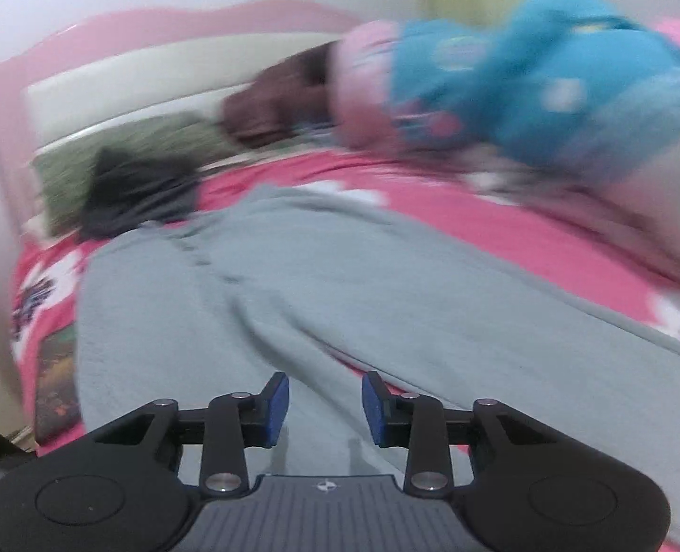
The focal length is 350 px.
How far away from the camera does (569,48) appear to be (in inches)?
12.49

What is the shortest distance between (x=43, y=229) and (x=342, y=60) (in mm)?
772

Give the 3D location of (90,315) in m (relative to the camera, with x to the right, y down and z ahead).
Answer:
(-0.269, 0.040, 0.310)

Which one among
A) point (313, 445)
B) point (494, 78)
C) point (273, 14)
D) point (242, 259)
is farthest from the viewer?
point (273, 14)

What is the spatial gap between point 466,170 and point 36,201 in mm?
868

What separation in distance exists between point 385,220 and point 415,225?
0.04 m

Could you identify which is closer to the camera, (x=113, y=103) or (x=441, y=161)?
(x=441, y=161)

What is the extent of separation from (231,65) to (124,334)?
108.1 cm

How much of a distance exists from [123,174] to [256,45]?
31.04 inches

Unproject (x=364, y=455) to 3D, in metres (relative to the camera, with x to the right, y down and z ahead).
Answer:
(0.015, 0.102, 0.183)

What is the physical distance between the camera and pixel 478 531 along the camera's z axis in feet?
0.14

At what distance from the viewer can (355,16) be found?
1347 mm

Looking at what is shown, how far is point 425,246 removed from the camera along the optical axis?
15.00 inches

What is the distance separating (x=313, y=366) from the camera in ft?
0.80

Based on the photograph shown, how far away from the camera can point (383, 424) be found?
3.51 inches

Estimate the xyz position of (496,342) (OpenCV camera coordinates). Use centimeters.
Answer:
(12.3, 5.0, 25.3)

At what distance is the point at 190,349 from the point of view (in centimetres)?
26.0

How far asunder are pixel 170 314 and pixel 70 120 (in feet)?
2.79

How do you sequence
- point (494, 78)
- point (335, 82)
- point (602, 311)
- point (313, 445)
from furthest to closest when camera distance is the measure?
point (335, 82)
point (494, 78)
point (602, 311)
point (313, 445)

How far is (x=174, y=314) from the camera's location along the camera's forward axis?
296 mm

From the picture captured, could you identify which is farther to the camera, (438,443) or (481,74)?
(481,74)

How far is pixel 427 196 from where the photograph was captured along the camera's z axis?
521 millimetres

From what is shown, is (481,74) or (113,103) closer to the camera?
(481,74)
